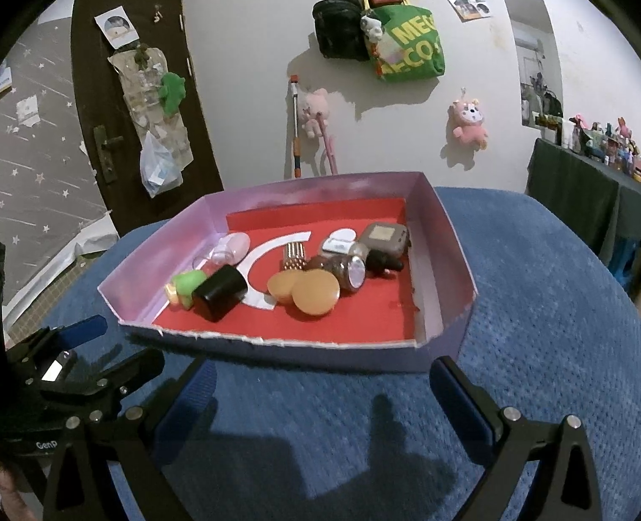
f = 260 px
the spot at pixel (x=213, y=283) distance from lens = 22 centimeters.
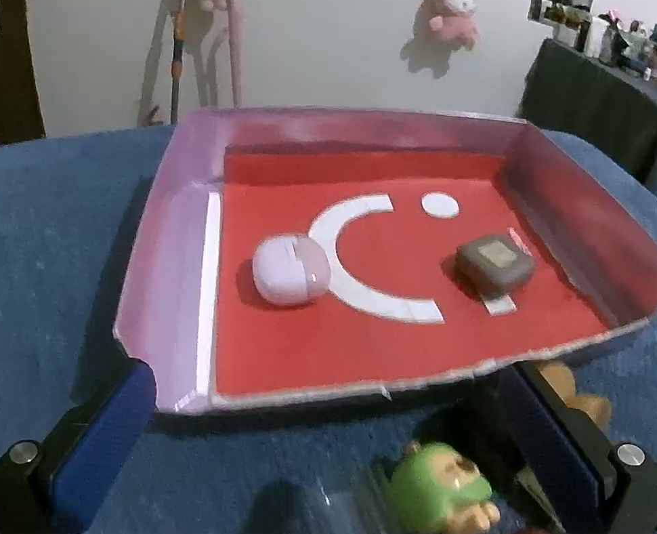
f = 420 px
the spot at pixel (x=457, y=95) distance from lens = 140 centimeters.
